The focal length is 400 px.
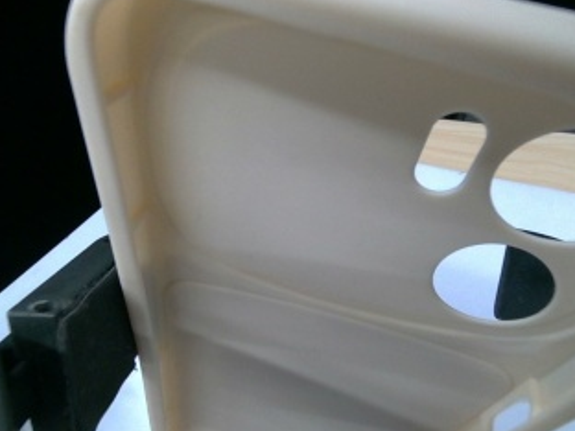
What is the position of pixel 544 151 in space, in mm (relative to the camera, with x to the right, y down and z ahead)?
(220, -55, 341)

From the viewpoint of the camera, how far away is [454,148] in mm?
377

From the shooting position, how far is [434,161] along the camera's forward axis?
0.375 metres

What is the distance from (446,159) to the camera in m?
0.370

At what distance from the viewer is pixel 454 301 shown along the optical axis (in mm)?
277

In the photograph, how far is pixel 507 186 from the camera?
32.6 cm

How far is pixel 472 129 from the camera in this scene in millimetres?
389

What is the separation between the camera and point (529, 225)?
0.966 ft

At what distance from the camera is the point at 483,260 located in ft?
0.951

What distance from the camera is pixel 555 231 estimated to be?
284 mm
